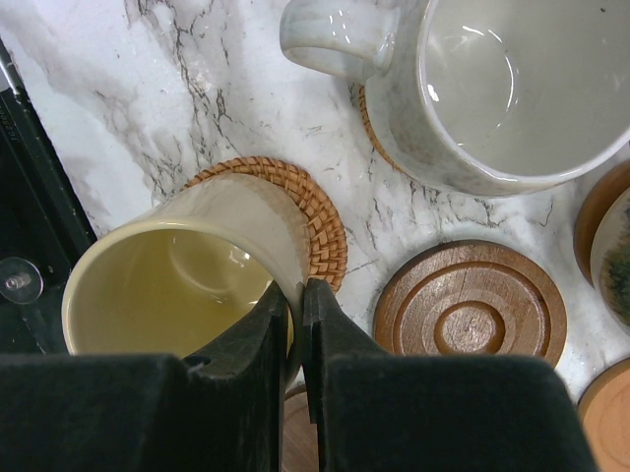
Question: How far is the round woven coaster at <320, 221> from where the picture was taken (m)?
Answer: 0.218 meters

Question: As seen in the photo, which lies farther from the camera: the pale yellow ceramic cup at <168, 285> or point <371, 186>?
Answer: point <371, 186>

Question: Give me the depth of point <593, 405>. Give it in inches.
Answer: 9.2 inches

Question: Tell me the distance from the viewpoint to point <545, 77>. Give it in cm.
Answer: 16.7 centimeters

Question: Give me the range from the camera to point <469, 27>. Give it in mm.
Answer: 185 millimeters

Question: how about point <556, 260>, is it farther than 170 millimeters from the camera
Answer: yep

